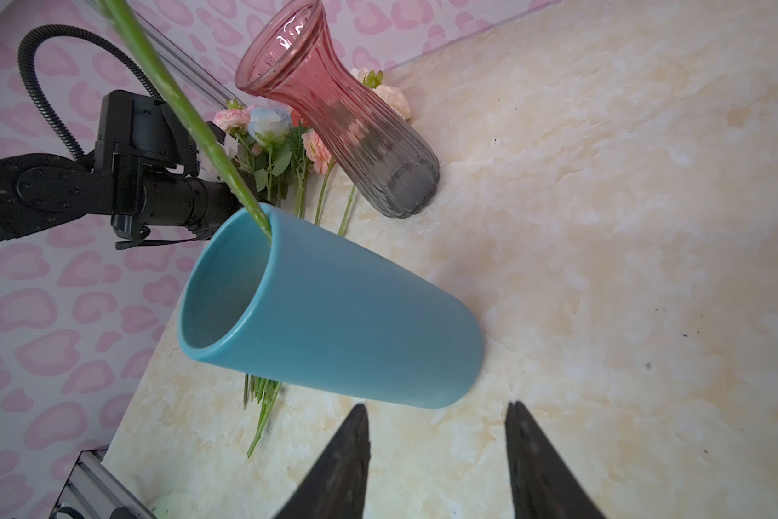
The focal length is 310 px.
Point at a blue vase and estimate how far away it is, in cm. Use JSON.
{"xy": [301, 310], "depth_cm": 13.6}
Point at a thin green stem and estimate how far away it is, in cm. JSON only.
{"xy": [129, 25], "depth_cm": 8.8}
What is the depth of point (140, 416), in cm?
52.2
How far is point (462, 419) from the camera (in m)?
0.275
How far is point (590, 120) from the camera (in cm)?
33.3
